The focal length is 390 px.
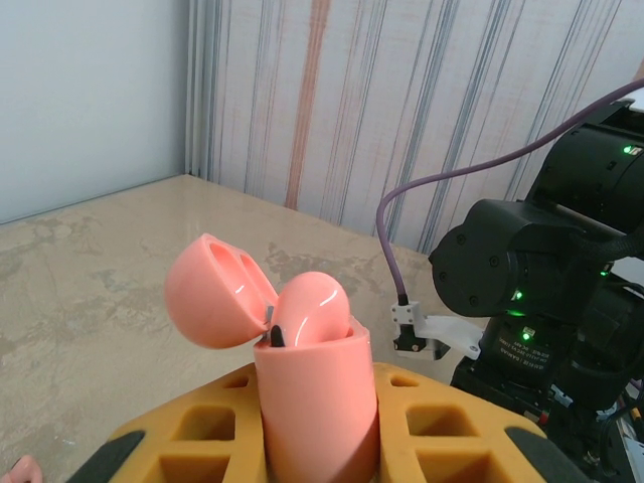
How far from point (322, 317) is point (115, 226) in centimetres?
62.0

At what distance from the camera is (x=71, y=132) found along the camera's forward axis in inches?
27.19

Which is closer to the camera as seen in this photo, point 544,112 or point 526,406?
point 526,406

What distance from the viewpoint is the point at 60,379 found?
344 mm

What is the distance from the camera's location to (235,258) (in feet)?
0.276

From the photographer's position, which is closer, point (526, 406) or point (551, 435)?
point (526, 406)

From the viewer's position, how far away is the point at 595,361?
1.232 ft

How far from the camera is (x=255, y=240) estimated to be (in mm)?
641

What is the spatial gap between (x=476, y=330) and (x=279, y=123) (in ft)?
2.026

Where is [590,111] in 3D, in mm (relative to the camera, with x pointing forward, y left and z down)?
(274, -192, -90)

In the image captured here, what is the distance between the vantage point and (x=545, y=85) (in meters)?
0.606

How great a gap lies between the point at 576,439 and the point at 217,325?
41.9 cm

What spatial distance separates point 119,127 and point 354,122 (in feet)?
1.531

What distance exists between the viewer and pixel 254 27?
2.514 feet

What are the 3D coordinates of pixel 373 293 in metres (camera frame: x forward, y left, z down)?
(0.556, -0.079, 0.077)

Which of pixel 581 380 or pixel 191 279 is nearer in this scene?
pixel 191 279

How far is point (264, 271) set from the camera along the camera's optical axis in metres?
0.561

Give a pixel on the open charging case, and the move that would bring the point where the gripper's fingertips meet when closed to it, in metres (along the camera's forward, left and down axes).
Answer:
[302, 332], offset (-0.026, 0.004, -0.018)
